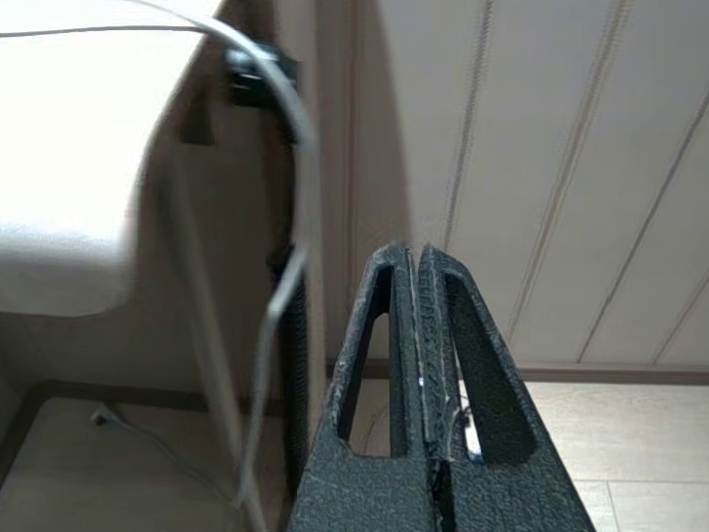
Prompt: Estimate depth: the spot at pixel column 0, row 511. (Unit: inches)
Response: Depth: 32.1 in.

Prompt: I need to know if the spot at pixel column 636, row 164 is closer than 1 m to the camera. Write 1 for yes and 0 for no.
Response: 1

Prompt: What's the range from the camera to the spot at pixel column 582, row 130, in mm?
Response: Around 724 mm.

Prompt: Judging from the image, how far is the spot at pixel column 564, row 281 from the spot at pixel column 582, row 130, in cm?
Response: The distance is about 27.7 cm.

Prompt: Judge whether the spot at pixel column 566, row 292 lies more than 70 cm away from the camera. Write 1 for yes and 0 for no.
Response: 1

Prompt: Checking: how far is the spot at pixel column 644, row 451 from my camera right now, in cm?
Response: The spot at pixel column 644, row 451 sits about 98.5 cm away.

